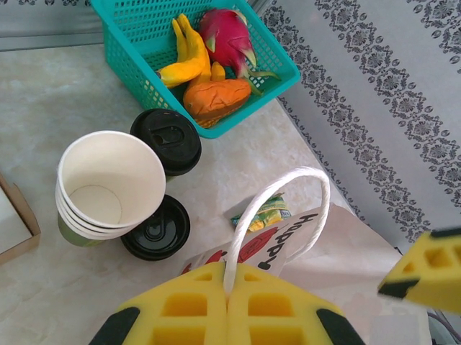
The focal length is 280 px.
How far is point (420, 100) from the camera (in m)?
0.585
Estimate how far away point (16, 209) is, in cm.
31.4
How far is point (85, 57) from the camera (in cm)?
45.5
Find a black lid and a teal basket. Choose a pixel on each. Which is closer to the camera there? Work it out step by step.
Black lid: pixel (162, 233), depth: about 38.4 cm
Teal basket: pixel (140, 39), depth: about 51.1 cm
Compare the depths: 38.4 < 51.1
Closer to the camera: black lid
